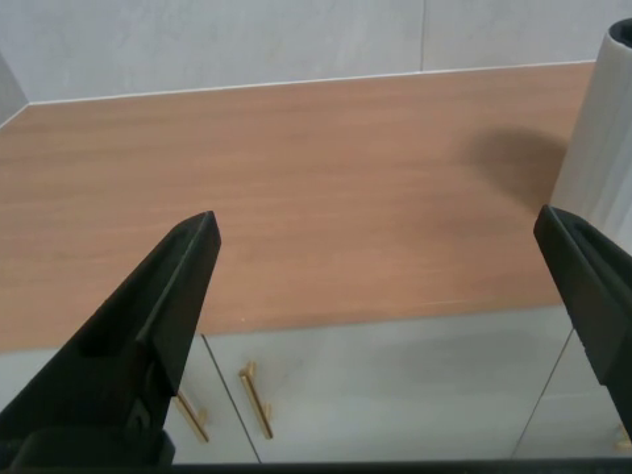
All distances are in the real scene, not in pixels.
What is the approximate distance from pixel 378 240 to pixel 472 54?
56.4cm

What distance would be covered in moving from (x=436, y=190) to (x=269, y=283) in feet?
0.804

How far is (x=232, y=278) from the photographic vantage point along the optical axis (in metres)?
0.438

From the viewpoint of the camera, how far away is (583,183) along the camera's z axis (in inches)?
15.87

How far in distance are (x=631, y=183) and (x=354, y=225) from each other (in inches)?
10.71

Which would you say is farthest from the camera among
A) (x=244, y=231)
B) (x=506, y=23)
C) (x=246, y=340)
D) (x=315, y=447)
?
(x=506, y=23)

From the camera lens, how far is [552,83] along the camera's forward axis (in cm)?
76.6

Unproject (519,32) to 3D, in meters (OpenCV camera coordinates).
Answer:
(0.392, -0.395, 0.791)

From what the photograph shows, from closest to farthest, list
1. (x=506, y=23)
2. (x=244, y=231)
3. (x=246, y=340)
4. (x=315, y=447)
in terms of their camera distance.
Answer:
(x=246, y=340) < (x=244, y=231) < (x=315, y=447) < (x=506, y=23)

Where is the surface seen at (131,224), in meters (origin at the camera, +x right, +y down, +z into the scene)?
(-0.221, -0.015, 0.529)

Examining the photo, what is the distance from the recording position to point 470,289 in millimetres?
397

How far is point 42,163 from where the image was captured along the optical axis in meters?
0.672

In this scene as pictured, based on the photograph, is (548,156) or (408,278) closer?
(408,278)

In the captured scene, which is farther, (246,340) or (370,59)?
(370,59)

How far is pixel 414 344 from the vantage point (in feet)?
1.417

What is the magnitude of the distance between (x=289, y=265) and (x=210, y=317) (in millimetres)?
95

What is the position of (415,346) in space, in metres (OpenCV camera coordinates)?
(0.104, 0.115, 0.436)

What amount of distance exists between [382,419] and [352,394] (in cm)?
9.3

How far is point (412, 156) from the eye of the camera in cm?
59.6

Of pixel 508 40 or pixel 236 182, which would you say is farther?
pixel 508 40

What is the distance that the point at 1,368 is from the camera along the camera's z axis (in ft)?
1.364

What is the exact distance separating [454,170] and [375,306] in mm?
261

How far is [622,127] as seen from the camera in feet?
1.135
